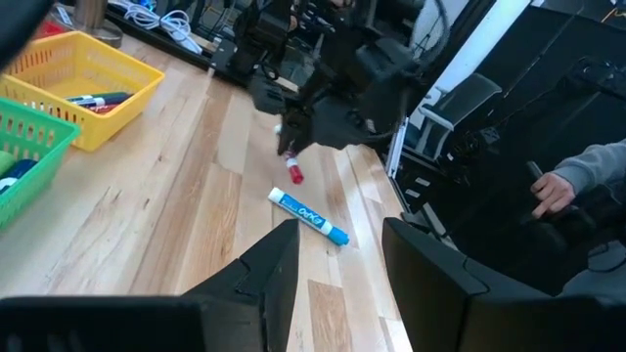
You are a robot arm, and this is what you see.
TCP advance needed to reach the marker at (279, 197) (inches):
11
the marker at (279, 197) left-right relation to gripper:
left
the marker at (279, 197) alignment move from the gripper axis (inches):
left: 2 and down: 4
